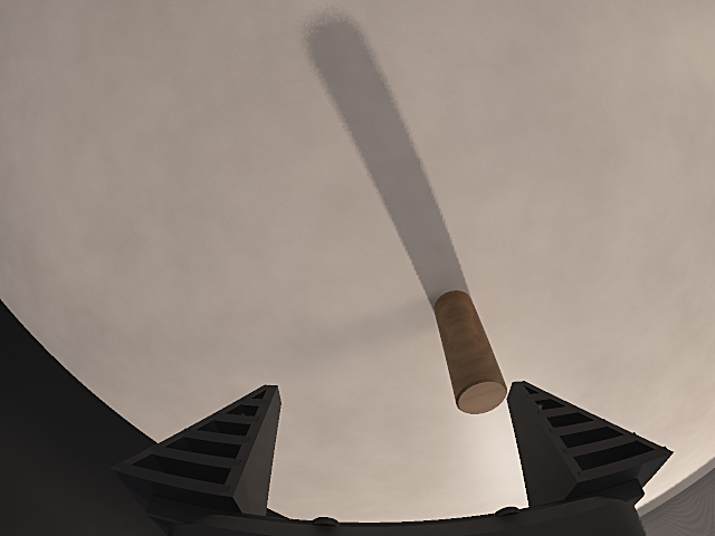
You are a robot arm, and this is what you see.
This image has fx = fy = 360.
Operator: If the jaws kept going straight ahead, would they pass within 2 cm of the cylinder? Write 1 for yes and 0 for no.
Robot: 0
Operator: how much distance between gripper fingers and pixel (694, 114)
Robot: It's 24.0 cm.
Operator: How far to the left or right of where the gripper is pointing is pixel (504, 428)?
Robot: Estimate: 10.8 cm to the right.
Operator: Pixel (0, 250) within 50 cm of the fingers' ends? Write 1 for yes and 0 for no.
Robot: 1
Operator: how far till the fingertips are even with the cylinder
Robot: 4.3 cm ahead.
